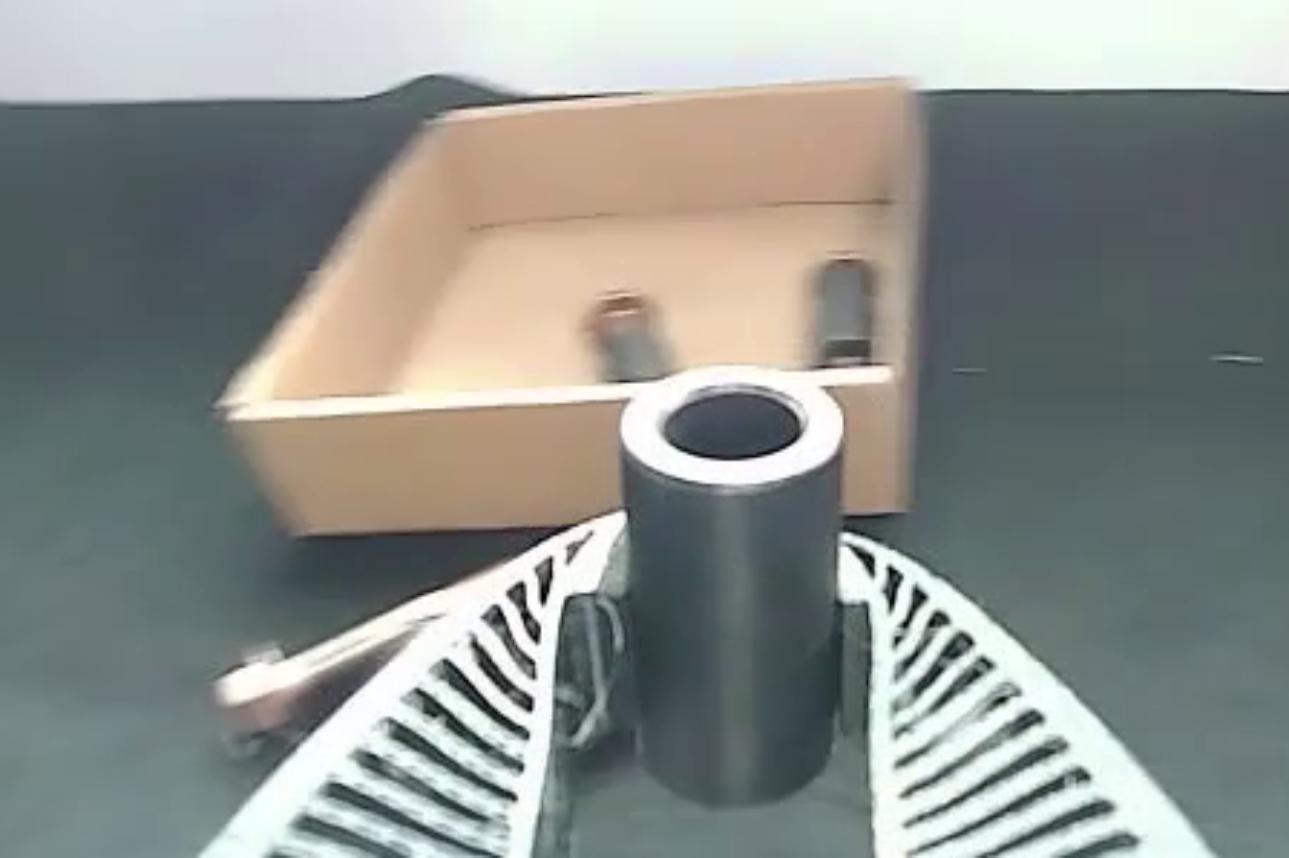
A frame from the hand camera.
- What's the minimum gripper opening that fits around the black sleeve at <729, 606>?
(A) 41 mm
(B) 19 mm
(C) 195 mm
(D) 90 mm
- (B)
- Quick question, how long is the black sleeve at <729, 606>?
(A) 42 mm
(B) 27 mm
- (A)
